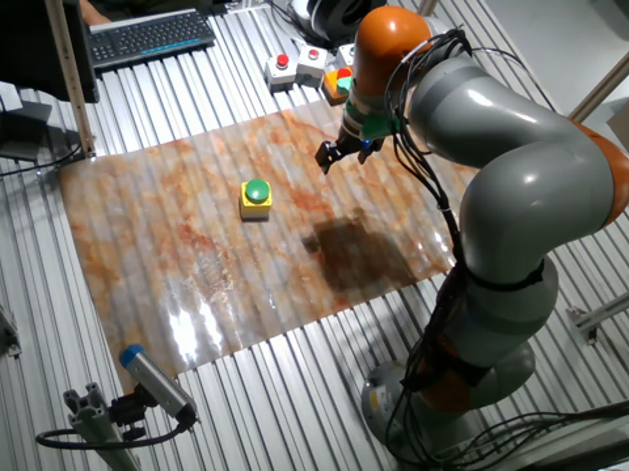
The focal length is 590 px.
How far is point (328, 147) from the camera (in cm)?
123.5
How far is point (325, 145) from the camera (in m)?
1.24
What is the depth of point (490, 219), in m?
0.72
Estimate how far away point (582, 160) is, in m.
0.71
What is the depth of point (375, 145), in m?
1.31
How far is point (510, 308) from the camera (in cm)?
82.7
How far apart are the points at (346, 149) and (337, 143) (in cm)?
2.7
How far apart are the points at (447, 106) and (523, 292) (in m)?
0.28
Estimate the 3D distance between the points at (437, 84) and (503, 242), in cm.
27.0
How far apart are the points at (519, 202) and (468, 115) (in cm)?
17.8
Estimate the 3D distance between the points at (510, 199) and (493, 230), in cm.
4.3
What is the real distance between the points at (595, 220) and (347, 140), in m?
0.57
